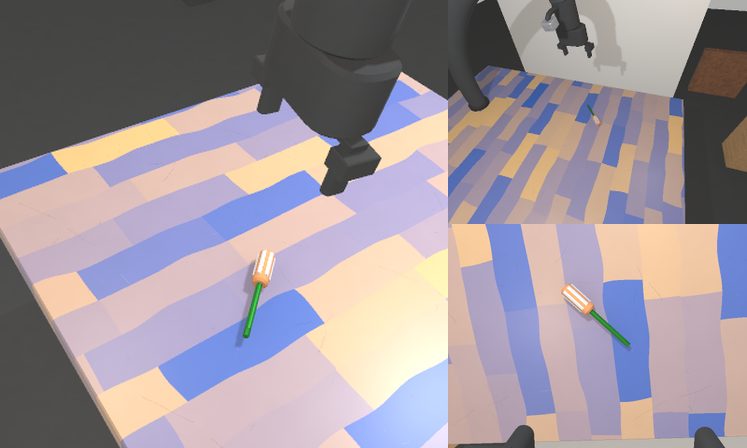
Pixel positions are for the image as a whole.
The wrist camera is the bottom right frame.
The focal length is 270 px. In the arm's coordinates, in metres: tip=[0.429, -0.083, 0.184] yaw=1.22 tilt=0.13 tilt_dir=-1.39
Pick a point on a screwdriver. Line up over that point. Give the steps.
Screwdriver: at (588, 308)
Going straight down, the gripper lands at: (635, 333)
Gap right in the picture ≈ -0.069 m
Gap up in the picture ≈ 0.041 m
Picture right, in the arm's axes = (cos(yaw), sin(yaw)) = (cos(1.22), sin(1.22)) = (0.344, 0.939)
Picture up, in the arm's axes = (-sin(yaw), cos(yaw)) = (-0.939, 0.344)
Move = gap right × picture right + gap up × picture up = -0.069 × (0.344, 0.939) + 0.041 × (-0.939, 0.344) = (-0.062, -0.051) m
Target = tip + move = (0.429, -0.083) + (-0.062, -0.051) = (0.367, -0.134) m
Distance to move = √((-0.062)² + (-0.051)²) = 0.080 m
Lined up before the move (within 0.02 m)? 0.080 ≥ 0.02, so no
